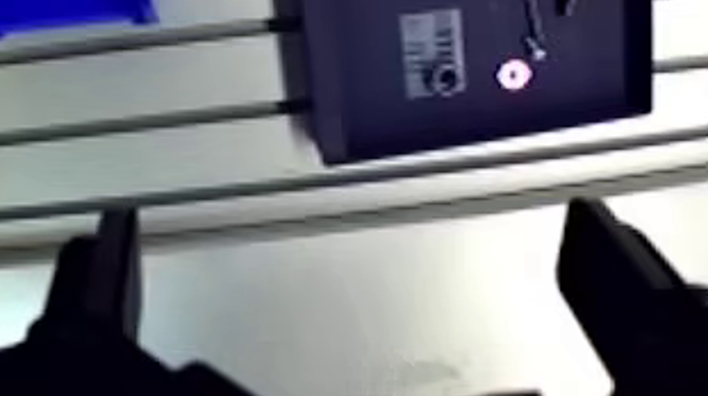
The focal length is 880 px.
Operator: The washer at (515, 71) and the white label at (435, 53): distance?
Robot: 5.2 centimeters or so.
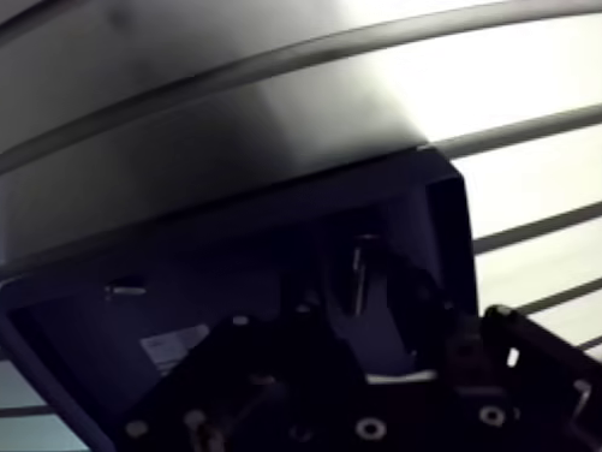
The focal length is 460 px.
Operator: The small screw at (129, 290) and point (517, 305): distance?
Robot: 19.0 centimeters or so.
